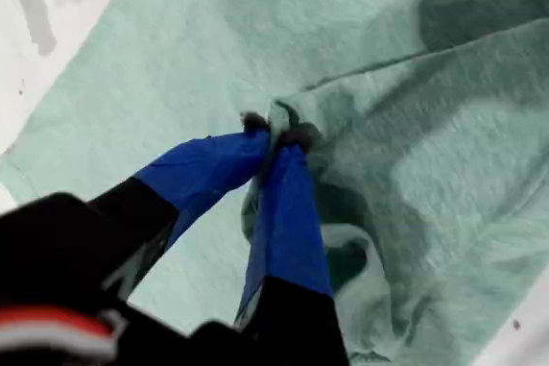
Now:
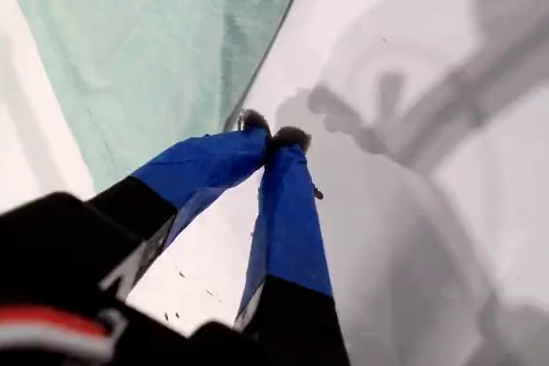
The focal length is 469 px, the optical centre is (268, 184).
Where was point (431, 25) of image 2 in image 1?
out of view
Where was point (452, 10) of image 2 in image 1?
out of view
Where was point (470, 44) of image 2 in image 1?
out of view
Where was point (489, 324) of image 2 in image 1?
out of view
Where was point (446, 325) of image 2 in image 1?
out of view
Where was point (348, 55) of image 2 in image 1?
out of view
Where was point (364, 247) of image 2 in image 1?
out of view
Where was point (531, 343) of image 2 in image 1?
out of view
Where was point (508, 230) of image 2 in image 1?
out of view
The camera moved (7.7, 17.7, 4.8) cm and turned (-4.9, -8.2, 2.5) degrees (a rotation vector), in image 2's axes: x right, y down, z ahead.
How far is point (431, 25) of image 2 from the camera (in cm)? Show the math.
In image 1: out of view, so can't triangulate
Estimated depth ~ 15.2 cm
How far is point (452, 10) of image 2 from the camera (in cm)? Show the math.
In image 1: out of view, so can't triangulate
Estimated depth ~ 14.7 cm
